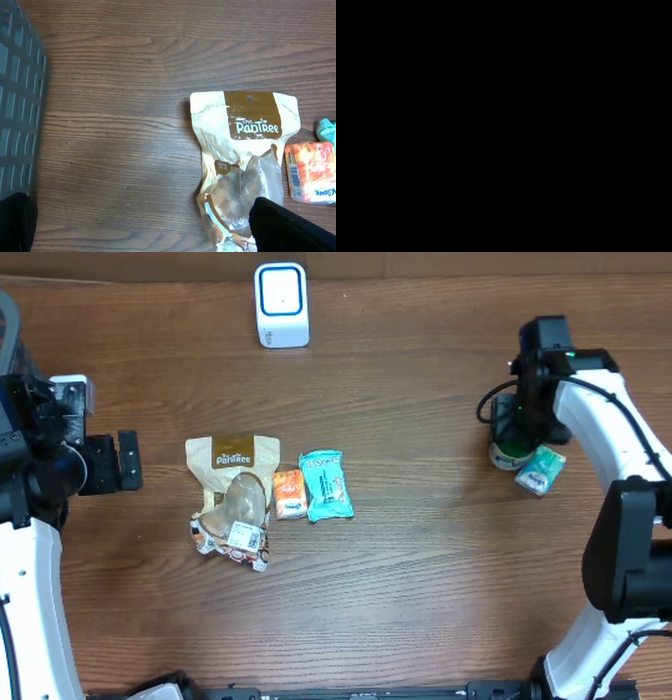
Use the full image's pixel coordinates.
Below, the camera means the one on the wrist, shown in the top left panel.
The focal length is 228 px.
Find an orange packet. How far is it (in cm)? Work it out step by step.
Position in the image: (313, 171)
Opposite edges: (309, 142), (318, 202)
Apparent size = √((318 − 309)² + (202 − 142)²) = 61 px
True size ≈ 7.6 cm
Depth = focal length × true size ÷ apparent size = 228 × 7.6 ÷ 61 = 28.4 cm
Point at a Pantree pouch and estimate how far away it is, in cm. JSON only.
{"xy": [245, 141], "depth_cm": 27.4}
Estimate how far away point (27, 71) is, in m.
0.256
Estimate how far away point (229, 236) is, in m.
0.265
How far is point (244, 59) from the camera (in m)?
0.339
